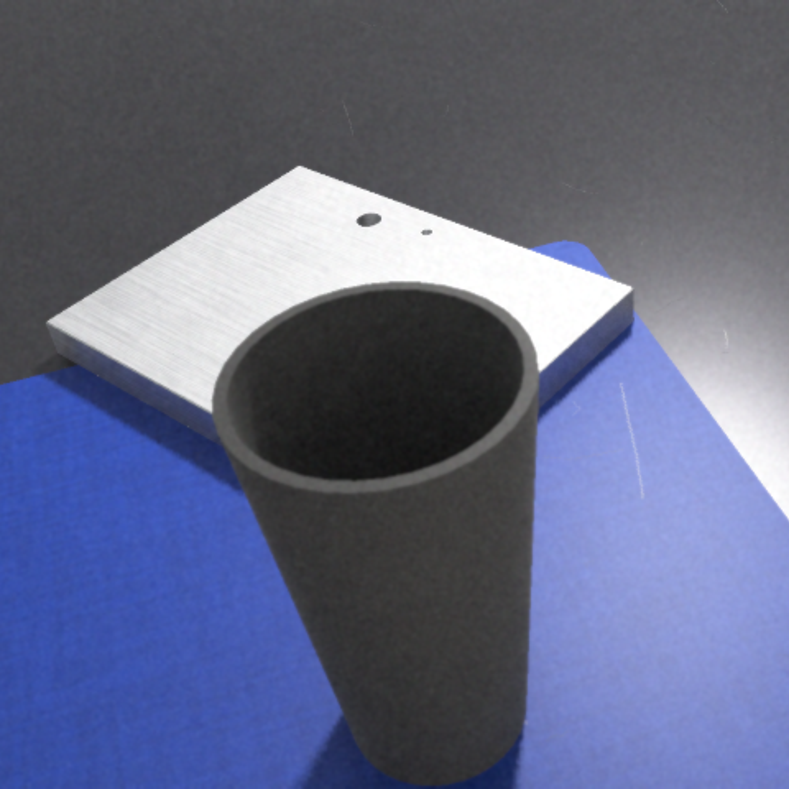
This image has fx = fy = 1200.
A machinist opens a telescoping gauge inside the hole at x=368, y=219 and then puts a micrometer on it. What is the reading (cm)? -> 1.0 centimeters
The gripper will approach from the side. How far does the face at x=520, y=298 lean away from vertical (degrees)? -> 90°
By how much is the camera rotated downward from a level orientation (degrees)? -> 40°
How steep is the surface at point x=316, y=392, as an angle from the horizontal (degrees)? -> 85°
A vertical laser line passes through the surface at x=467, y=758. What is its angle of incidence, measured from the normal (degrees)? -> 85°
